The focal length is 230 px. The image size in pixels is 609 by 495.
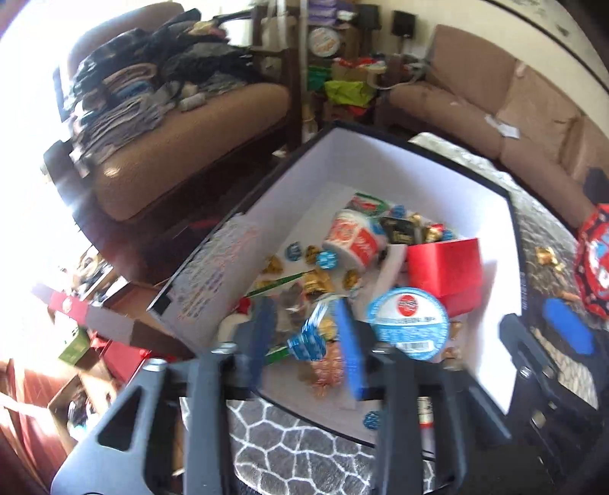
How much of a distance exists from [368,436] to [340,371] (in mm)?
89

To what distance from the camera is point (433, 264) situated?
0.209m

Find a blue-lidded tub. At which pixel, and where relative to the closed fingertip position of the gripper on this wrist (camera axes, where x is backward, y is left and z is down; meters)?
(407, 323), offset (-0.054, -0.093, 0.034)

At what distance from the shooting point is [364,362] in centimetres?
7.2

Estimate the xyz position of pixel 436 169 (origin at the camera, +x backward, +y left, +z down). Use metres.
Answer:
(-0.282, -0.188, -0.107)

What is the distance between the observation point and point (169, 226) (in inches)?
23.93

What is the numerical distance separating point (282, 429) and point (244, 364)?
17.9 centimetres

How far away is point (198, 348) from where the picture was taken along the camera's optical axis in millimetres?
204

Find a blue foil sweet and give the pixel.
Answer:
[308, 341]

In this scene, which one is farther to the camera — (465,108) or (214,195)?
(465,108)

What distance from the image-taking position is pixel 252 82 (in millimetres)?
701

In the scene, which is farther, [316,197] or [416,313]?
[316,197]

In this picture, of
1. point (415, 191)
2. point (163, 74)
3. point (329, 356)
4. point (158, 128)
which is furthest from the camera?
point (163, 74)

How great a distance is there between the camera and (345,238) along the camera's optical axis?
0.248 meters

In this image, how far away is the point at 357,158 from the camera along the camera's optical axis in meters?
0.337

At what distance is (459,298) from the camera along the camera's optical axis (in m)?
0.205

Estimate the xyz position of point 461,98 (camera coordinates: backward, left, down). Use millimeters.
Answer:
(-1015, -1009, -935)

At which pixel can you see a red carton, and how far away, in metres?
[445, 266], 0.204 metres

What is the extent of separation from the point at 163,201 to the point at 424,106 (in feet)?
3.719

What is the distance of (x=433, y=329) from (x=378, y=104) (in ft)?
4.109
